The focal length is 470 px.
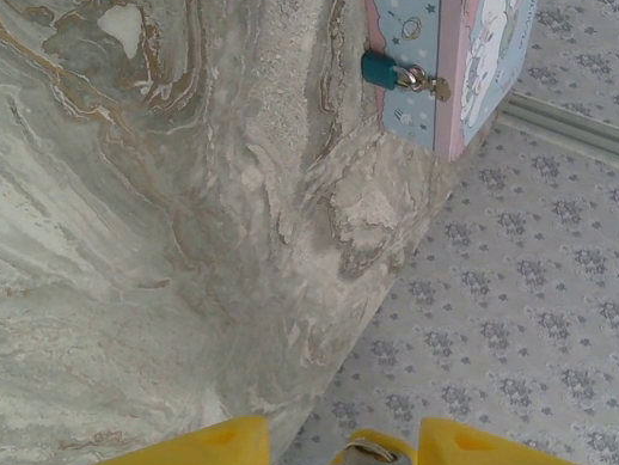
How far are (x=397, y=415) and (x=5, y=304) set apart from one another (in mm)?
623

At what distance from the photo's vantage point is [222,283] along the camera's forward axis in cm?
35.3

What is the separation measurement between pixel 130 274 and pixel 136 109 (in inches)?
3.84

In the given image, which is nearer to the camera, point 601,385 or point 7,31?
point 7,31

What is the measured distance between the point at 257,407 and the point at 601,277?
0.544m

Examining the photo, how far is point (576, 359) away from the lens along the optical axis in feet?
2.195

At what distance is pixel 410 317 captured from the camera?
2.480ft

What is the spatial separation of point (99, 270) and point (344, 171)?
0.779 feet

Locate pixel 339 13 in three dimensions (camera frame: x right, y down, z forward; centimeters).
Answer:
(2.0, -14.3, 30.7)

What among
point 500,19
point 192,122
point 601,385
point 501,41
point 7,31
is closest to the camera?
point 7,31

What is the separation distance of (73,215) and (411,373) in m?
0.620

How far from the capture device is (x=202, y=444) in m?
0.069

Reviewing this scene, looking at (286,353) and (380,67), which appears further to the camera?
(286,353)

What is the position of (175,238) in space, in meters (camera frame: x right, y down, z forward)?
(-0.081, 0.004, 0.286)

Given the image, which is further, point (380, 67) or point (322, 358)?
point (322, 358)

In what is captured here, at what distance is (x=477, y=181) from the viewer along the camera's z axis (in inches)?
31.50

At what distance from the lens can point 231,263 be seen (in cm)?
34.9

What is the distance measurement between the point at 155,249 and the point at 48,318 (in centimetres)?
6.6

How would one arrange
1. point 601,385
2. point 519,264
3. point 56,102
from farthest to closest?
point 519,264 → point 601,385 → point 56,102

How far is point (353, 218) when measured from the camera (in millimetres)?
494

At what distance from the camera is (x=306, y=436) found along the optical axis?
732mm

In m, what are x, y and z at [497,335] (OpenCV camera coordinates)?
(0.291, 0.159, 0.712)

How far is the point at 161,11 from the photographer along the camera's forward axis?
0.206 metres
